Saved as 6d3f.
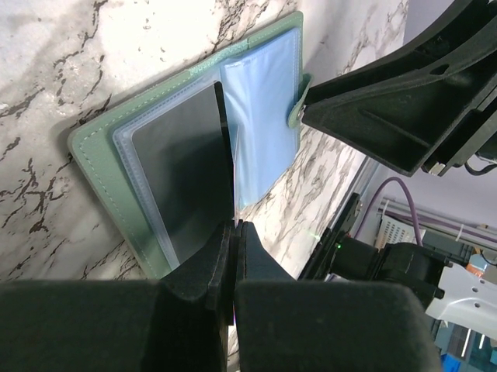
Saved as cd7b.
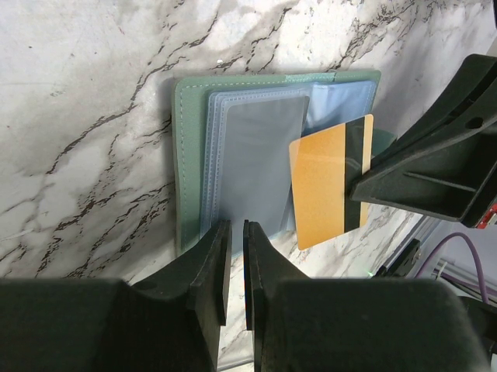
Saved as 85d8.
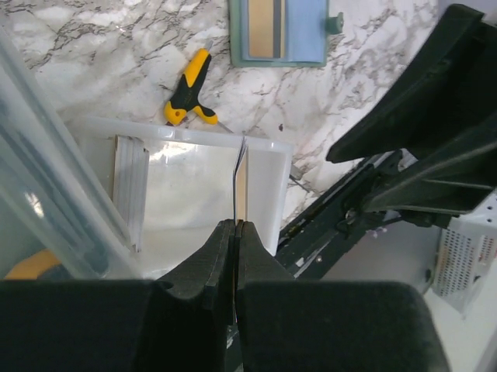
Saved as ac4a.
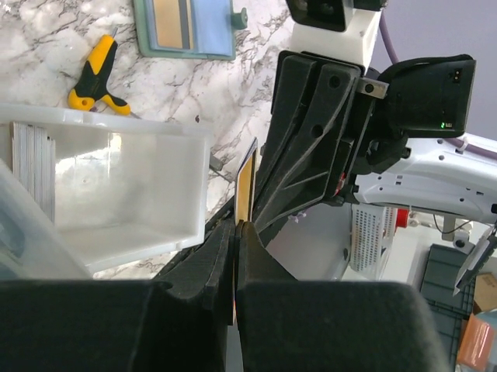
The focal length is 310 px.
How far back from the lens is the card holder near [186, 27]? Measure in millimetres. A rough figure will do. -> 348 millimetres
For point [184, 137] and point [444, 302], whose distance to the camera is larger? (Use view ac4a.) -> Point [444, 302]
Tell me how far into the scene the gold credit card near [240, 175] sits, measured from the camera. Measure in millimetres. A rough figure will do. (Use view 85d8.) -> 153 millimetres
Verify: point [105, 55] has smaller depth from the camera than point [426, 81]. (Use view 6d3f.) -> Yes
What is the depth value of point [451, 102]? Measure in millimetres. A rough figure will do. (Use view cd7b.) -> 195 millimetres
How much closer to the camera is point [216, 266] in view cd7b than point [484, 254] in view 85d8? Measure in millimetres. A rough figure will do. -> 750 millimetres
